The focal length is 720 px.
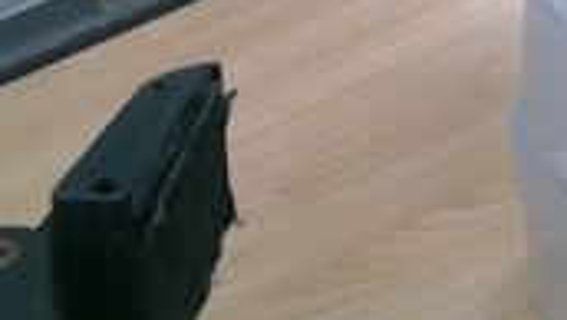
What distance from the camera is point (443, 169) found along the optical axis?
371mm

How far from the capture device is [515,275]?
1.073 feet

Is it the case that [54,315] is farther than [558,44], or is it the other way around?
[558,44]

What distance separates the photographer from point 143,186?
7.6cm

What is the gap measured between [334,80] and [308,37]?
4.4 centimetres

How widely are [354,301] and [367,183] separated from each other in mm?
66

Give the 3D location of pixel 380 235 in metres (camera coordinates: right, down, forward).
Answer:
(0.049, 0.037, 0.358)

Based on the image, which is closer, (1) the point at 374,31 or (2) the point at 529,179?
(2) the point at 529,179

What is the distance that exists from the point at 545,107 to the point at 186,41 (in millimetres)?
313

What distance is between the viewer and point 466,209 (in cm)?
35.3

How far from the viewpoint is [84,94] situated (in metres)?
0.472

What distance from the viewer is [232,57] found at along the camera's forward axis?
46.1 cm

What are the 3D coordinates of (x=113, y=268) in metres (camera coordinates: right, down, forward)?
(-0.016, 0.010, 0.074)

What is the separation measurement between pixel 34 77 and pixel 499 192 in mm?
316

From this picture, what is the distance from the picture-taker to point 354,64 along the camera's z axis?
1.416 feet

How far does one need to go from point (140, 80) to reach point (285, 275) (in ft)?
0.589

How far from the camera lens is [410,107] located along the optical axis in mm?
401

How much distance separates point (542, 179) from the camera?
0.227 metres

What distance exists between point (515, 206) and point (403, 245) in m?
0.059

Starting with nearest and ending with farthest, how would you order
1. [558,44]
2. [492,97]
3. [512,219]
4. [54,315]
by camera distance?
[54,315] → [558,44] → [512,219] → [492,97]

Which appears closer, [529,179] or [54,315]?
[54,315]

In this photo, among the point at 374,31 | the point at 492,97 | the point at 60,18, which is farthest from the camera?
the point at 60,18

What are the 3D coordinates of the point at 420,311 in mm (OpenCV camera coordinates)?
(63, 68, 329)
